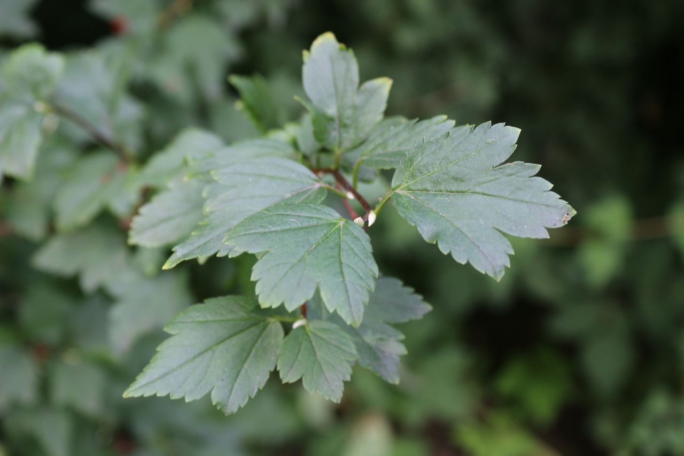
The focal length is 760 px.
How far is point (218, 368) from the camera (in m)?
0.161
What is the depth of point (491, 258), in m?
0.153
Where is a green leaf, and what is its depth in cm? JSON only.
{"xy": [475, 196], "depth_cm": 15.8}
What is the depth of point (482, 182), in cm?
15.8
